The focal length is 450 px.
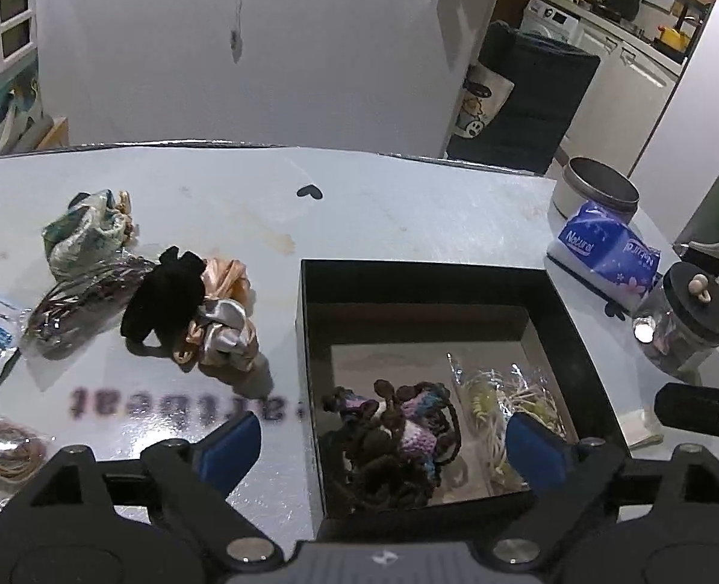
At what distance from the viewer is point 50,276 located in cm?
34.5

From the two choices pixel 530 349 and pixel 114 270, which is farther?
pixel 530 349

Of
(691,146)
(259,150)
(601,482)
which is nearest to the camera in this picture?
(601,482)

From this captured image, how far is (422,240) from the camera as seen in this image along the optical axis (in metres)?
0.46

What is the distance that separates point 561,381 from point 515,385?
0.132 ft

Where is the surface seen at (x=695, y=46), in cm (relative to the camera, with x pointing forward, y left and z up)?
(124.5, -135.3, 104.6)

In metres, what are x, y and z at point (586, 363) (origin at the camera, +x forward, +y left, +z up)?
(0.289, -0.162, -0.050)

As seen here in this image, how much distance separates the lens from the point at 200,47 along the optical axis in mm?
939

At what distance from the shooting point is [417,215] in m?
0.49

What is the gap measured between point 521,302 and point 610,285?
148mm

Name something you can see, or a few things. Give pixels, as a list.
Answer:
- black box (312, 357)

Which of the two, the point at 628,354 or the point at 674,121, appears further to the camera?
the point at 674,121

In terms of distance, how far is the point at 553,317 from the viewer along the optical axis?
33.3cm

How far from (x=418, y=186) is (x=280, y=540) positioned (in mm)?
414

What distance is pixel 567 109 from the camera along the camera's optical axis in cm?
121.7

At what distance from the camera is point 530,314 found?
363mm

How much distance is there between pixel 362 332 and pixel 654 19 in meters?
2.87

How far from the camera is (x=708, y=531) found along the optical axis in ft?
0.16
